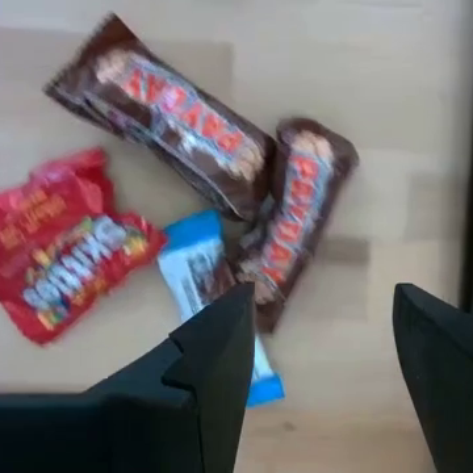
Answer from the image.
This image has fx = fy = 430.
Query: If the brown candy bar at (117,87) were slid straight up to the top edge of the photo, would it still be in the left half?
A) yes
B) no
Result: A
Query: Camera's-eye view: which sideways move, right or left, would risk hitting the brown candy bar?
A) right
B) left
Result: B
